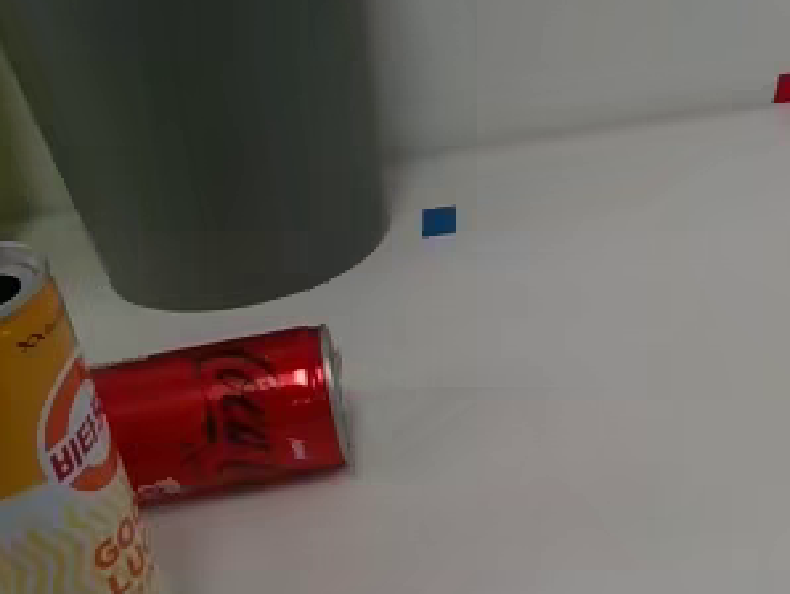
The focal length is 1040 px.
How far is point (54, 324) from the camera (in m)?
0.247
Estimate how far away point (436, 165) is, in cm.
64.5
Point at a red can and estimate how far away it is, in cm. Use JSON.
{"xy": [287, 404], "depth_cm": 36.1}
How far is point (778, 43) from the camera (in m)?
0.633
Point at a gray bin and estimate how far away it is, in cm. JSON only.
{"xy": [184, 9], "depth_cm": 43.4}
